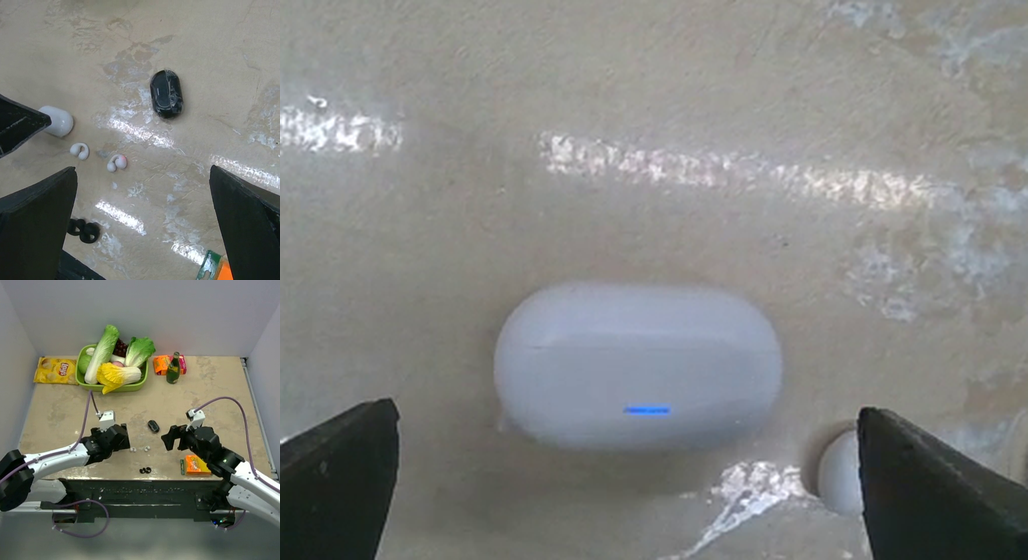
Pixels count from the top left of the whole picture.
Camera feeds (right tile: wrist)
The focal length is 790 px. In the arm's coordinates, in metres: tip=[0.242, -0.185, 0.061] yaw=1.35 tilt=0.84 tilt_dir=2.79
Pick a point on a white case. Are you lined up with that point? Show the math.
White case: pixel (638, 365)
Spot straight below the gripper: (611, 406)
Offset right in the image ≈ 0.006 m
Offset up in the image ≈ 0.009 m
Image right, in the arm's axes = (cos(yaw), sin(yaw)) = (cos(1.35), sin(1.35)) = (0.219, 0.976)
Image up, in the arm's axes = (-sin(yaw), cos(yaw)) = (-0.976, 0.219)
Move = offset right · image right + offset up · image up = 0.006 · (0.219, 0.976) + 0.009 · (-0.976, 0.219) = (-0.007, 0.008) m
Target = tip + move = (0.242, -0.185) + (-0.007, 0.008) = (0.235, -0.177) m
Distance to move = √((-0.007)² + 0.008²) = 0.011 m
Lined up (within 0.02 m)? 0.011 < 0.02, so yes
